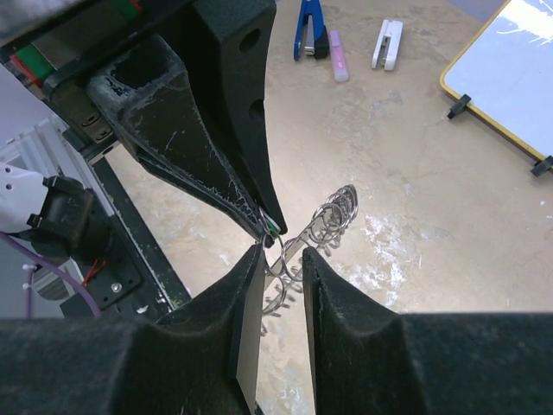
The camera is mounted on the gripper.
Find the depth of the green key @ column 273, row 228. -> Roughly 17.2 cm
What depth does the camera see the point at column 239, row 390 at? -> Roughly 8.4 cm
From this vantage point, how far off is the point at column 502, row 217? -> Roughly 47.4 cm
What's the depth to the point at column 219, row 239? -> Roughly 50.7 cm
